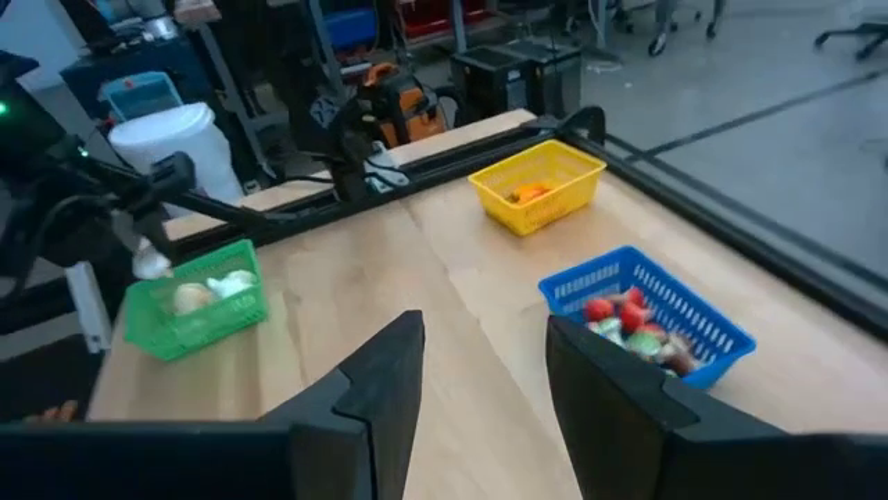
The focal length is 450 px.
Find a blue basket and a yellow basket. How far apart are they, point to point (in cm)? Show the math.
Blue basket: at (620, 270), depth ≈ 46.4 cm
Yellow basket: at (557, 165), depth ≈ 66.7 cm
Gap across the image ≈ 14.7 cm
Depth gap = 66.7 − 46.4 = 20.3 cm
Straight-line distance = √(gap across the image² + depth gap²) = √(14.7² + 20.3²) = 25.1 cm
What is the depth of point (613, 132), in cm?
255.7
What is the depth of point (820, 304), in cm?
43.0
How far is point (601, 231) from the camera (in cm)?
57.6
